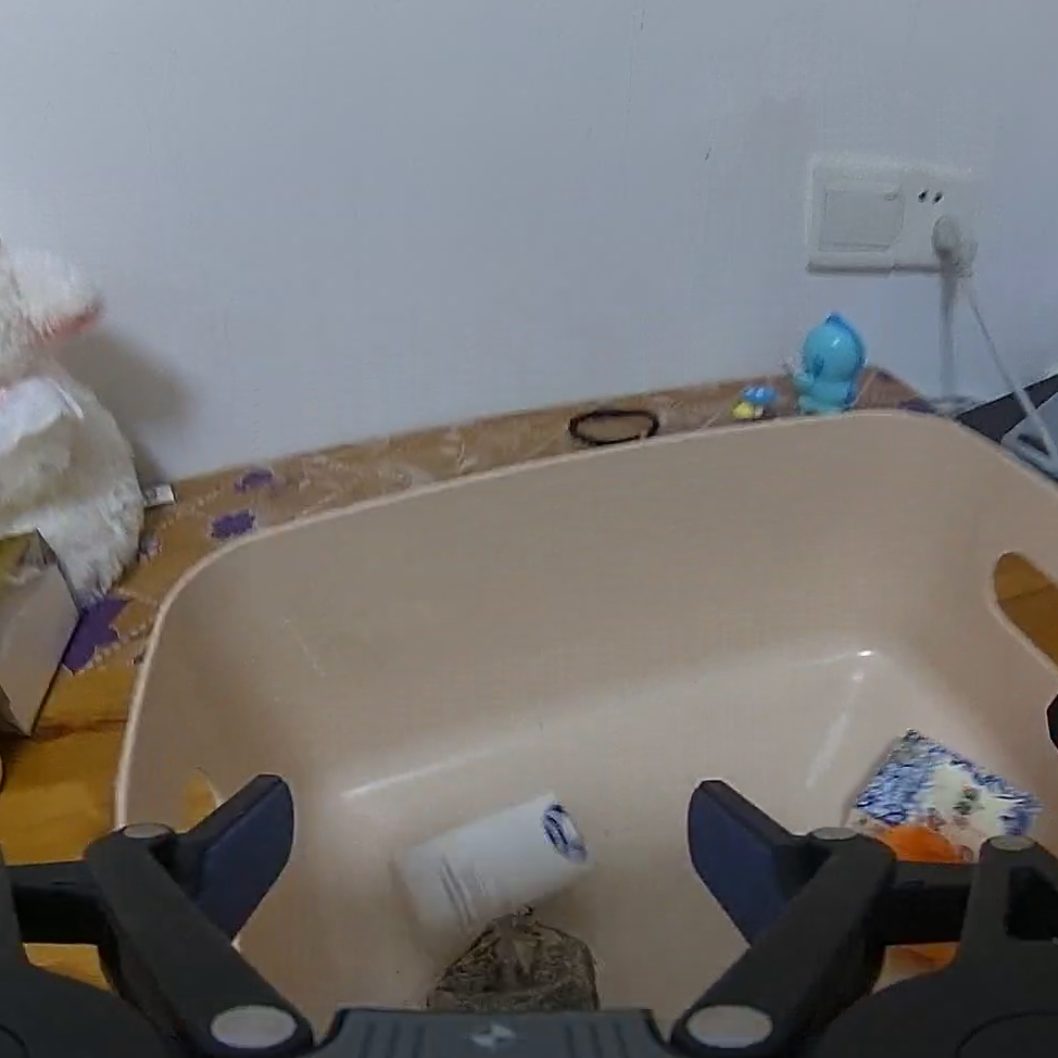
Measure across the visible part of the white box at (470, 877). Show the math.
Physical size ≈ 6.3 cm
Opposite edges: (410, 905), (576, 828)
Size in the image = √((576 − 410)² + (905 − 828)²) = 183 px
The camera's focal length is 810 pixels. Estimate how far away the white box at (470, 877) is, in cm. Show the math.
Distance from the camera = focal length × physical size / size in the image = 810 × 6.3 / 183 = 27.9 cm
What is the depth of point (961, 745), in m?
0.292
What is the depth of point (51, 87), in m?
0.368
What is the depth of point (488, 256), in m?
0.510
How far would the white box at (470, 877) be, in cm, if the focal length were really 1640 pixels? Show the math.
Distance from the camera = focal length × physical size / size in the image = 1640 × 6.3 / 183 = 56.5 cm
